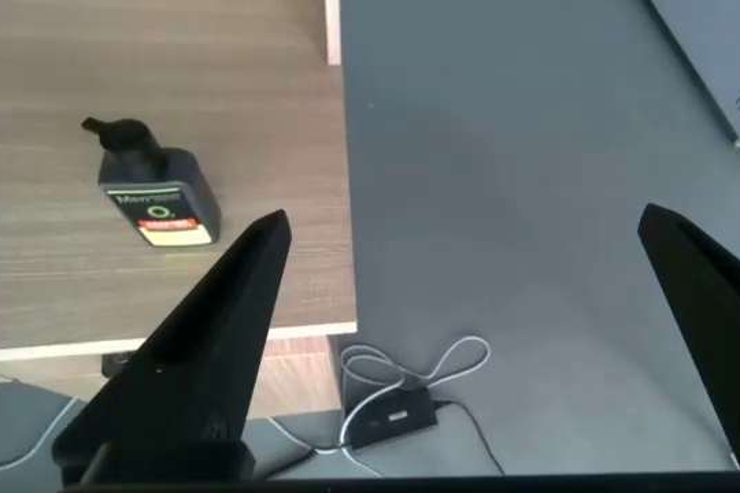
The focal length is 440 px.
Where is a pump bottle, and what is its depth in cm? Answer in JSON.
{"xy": [151, 195], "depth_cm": 34.4}
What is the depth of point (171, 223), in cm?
38.2
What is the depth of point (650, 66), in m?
1.700
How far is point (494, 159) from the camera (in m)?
1.408
